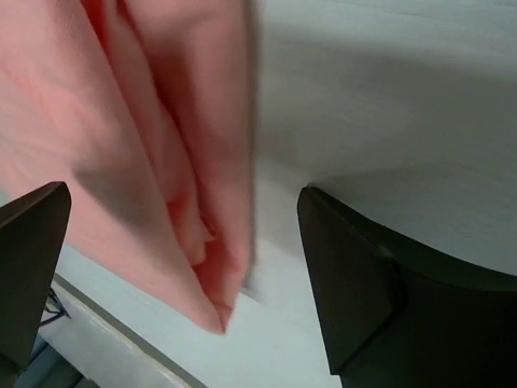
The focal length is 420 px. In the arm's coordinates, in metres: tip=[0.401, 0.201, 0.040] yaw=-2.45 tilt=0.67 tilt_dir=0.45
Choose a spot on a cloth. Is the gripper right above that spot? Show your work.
Cloth: pixel (82, 12)
Going straight down, the gripper lands at: (212, 170)
Offset right in the image ≈ -0.030 m
Offset up in the image ≈ 0.063 m
Image right, in the arm's axes = (cos(yaw), sin(yaw)) = (cos(-2.45), sin(-2.45)) = (-0.770, -0.638)
Image up, in the arm's axes = (-sin(yaw), cos(yaw)) = (0.638, -0.770)
Move = offset right × image right + offset up × image up = -0.030 × (-0.770, -0.638) + 0.063 × (0.638, -0.770) = (0.063, -0.029) m
New position = tip + move = (0.401, 0.201) + (0.063, -0.029) = (0.464, 0.172) m
Length of the move = √(0.063² + (-0.029)²) = 0.069 m
Lined up (within 0.02 m)? 0.069 ≥ 0.02, so no
